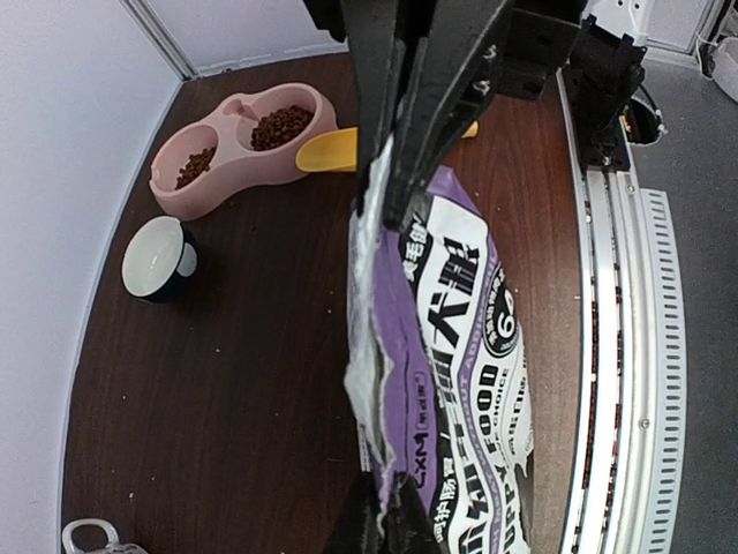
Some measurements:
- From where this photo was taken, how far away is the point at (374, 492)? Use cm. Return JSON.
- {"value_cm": 8.1}
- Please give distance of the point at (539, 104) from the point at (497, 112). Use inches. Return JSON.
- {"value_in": 2.5}
